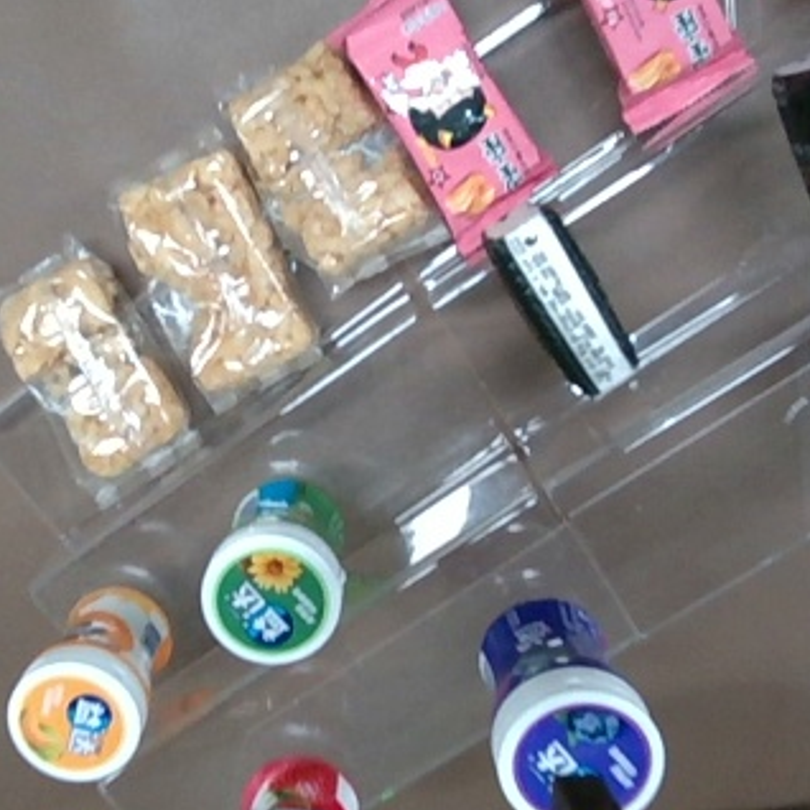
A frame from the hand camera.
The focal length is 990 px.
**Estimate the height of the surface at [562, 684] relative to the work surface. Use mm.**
approx. 221 mm

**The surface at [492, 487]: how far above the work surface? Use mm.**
approx. 22 mm

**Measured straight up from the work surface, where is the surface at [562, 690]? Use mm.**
approx. 224 mm

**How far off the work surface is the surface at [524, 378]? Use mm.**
approx. 0 mm

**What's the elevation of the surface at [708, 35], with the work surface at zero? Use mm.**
approx. 65 mm

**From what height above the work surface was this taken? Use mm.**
approx. 524 mm

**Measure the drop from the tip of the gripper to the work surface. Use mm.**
approx. 387 mm

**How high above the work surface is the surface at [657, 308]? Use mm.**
approx. 0 mm

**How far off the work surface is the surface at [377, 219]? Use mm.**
approx. 58 mm

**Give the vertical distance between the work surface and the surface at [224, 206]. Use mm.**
approx. 50 mm

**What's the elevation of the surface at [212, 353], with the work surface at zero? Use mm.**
approx. 49 mm

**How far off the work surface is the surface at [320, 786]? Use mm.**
approx. 169 mm

